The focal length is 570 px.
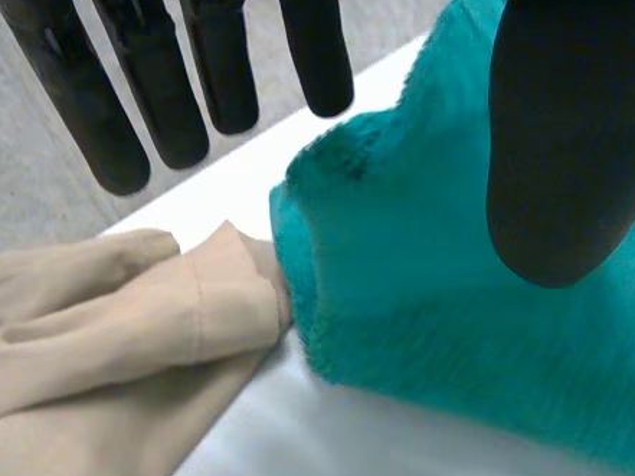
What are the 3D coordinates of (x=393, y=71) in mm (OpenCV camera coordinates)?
(100, -219, 738)

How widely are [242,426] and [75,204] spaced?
496 millimetres

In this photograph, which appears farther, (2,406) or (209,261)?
(209,261)

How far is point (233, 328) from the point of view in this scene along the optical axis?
241 millimetres

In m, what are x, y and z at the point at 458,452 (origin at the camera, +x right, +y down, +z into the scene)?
(0.043, 0.065, 0.174)

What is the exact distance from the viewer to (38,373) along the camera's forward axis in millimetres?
226

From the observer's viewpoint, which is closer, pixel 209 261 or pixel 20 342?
pixel 20 342

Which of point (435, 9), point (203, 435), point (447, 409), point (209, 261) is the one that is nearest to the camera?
point (447, 409)

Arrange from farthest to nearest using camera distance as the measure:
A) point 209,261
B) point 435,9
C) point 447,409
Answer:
1. point 435,9
2. point 209,261
3. point 447,409

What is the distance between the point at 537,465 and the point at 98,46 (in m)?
0.635

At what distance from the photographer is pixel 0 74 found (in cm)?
58.0

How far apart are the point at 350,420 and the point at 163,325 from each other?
0.088 metres

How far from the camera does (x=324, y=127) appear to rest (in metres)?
0.615

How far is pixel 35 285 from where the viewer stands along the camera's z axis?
0.938 ft

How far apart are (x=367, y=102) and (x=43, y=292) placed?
0.435 meters

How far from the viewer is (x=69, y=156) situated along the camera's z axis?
0.628m

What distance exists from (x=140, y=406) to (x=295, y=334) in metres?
0.075

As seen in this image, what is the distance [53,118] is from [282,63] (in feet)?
1.033

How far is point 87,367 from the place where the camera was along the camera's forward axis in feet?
0.742

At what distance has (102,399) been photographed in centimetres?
21.7

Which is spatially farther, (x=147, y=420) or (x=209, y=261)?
(x=209, y=261)

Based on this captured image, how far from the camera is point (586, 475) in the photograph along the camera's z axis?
0.153m

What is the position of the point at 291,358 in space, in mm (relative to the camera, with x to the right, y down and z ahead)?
(-11, 53, 247)
